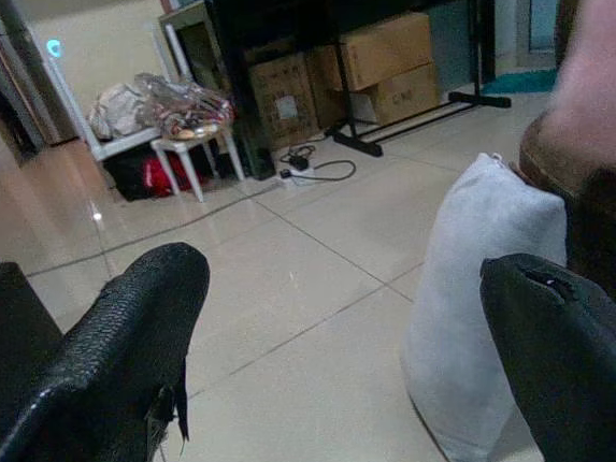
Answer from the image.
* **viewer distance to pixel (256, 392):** 32.0 in
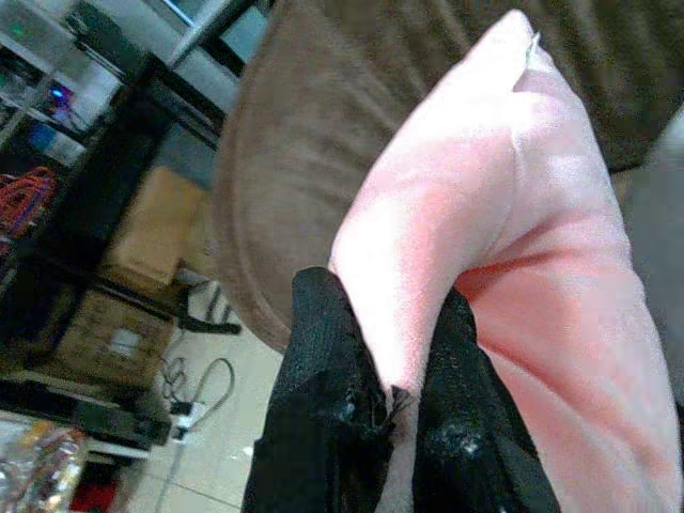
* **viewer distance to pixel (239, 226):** 18.6 in
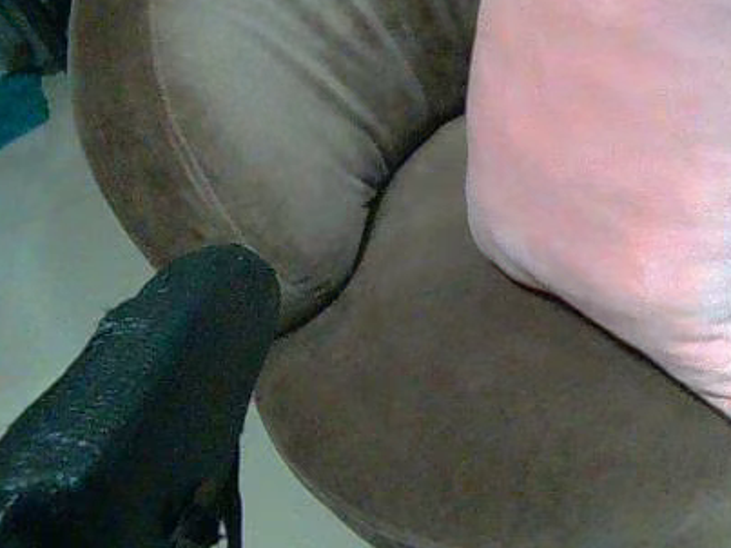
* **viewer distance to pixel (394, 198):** 28.5 in
